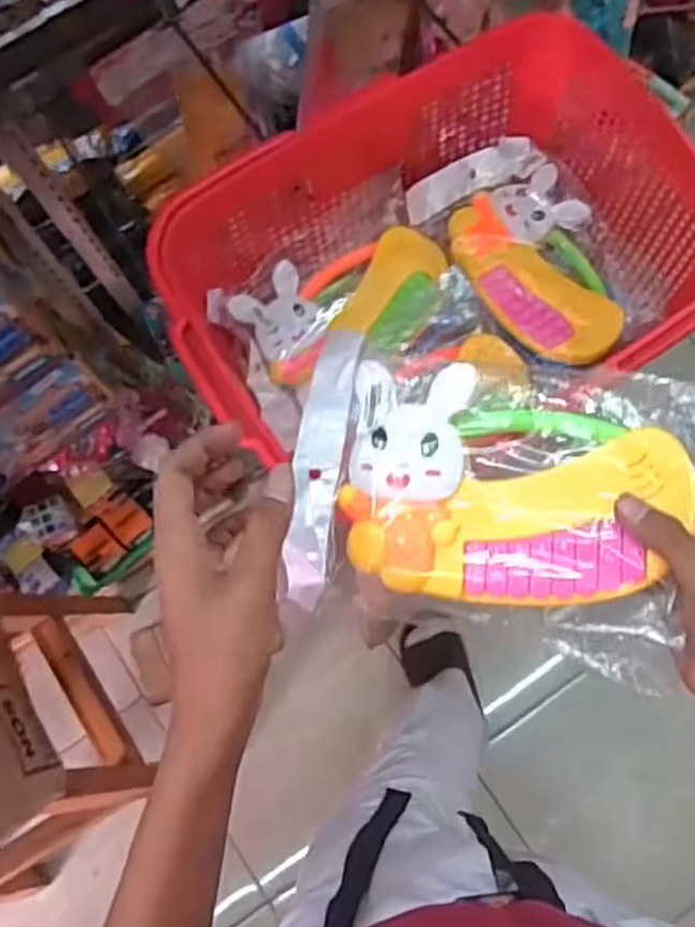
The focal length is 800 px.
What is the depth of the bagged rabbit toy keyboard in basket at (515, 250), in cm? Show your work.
Edge pixels: (455, 160), (613, 347)
Real span ≈ 21.6 cm
Apparent span = √((613 − 455)² + (347 − 160)²) = 245 px
Depth = focal length × real span / apparent span = 800 × 21.6 / 245 = 70.5 cm
